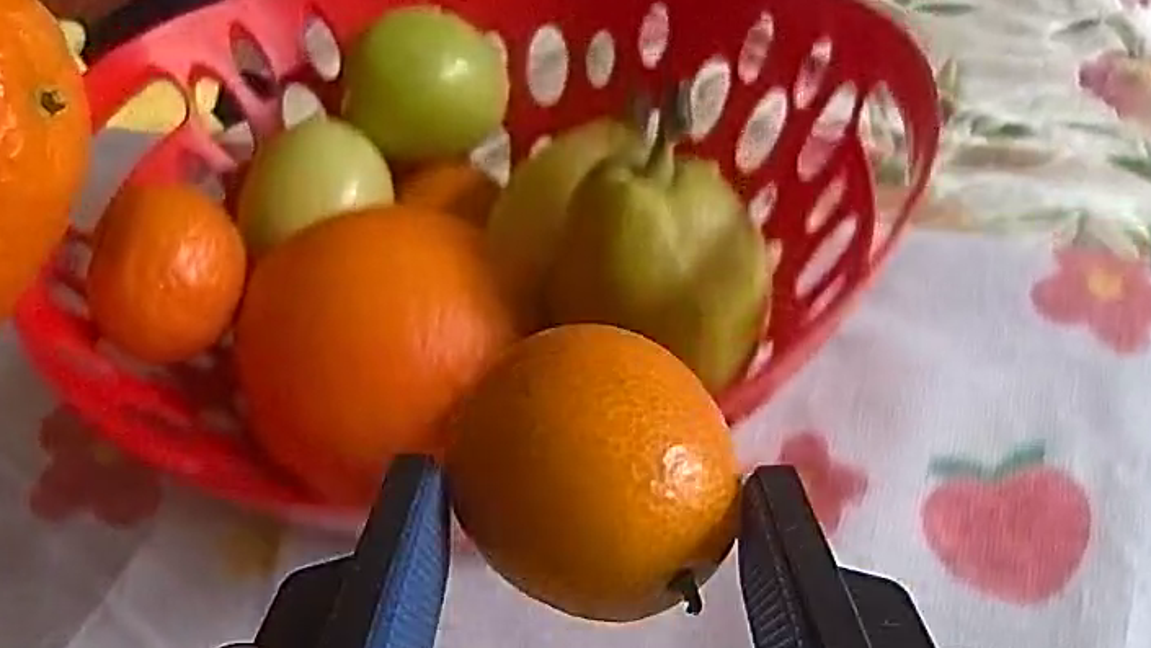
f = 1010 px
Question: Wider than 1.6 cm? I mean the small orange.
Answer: yes

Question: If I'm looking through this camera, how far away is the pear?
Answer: approximately 22.5 cm

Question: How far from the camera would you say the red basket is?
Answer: approximately 28.6 cm

